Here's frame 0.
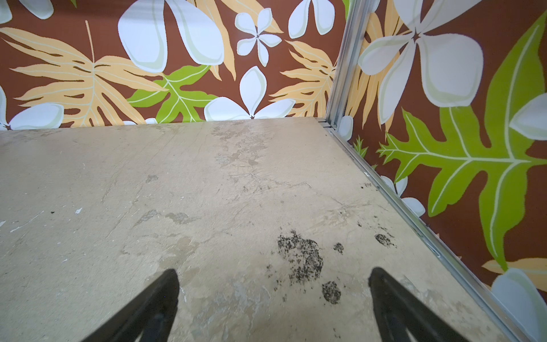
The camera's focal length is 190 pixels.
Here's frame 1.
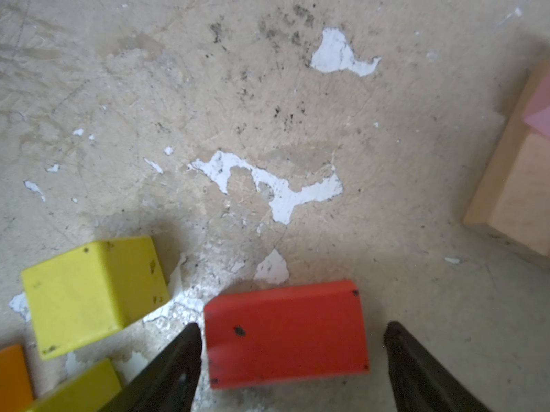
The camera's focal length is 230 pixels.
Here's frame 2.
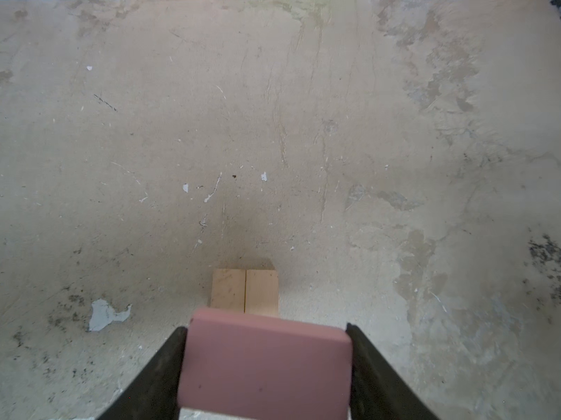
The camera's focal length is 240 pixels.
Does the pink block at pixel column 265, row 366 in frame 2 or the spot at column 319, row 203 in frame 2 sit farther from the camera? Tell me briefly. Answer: Probably the spot at column 319, row 203 in frame 2.
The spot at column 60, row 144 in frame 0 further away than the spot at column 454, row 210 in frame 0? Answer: Yep
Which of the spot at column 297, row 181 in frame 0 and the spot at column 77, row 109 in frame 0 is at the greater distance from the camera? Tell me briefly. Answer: The spot at column 77, row 109 in frame 0 is more distant.
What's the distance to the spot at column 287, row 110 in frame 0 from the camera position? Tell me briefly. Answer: Somewhere near 51.1 centimetres.
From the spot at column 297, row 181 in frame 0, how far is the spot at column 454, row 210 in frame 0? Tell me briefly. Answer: 22.6 centimetres or so.
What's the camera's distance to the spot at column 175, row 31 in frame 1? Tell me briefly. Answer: 11.8 centimetres.
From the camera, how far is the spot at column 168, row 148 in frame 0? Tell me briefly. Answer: 35.1 centimetres from the camera.
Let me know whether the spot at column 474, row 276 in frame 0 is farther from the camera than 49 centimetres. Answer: Nope
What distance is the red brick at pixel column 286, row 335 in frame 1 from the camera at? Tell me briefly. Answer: Looks like 8.8 centimetres.
